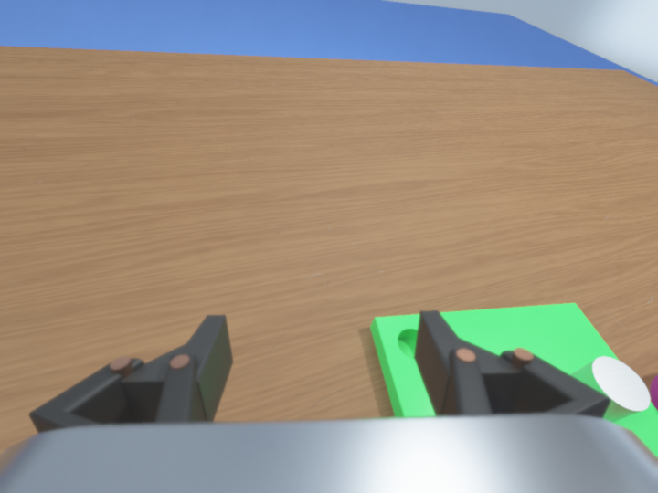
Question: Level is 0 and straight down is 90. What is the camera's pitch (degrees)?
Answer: 46

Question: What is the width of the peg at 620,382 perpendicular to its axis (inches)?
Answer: 1.3

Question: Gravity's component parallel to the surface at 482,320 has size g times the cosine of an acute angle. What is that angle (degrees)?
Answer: 90

